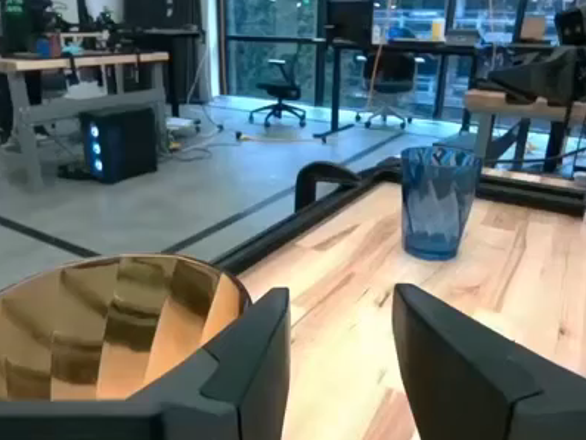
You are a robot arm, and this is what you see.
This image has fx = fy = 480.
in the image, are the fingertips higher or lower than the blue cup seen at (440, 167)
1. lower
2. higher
1
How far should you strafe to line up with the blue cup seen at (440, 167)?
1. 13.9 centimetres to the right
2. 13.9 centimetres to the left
1
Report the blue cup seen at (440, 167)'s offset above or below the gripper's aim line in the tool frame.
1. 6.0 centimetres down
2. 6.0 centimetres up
1
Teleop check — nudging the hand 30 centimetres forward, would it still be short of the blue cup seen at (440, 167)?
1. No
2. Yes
2
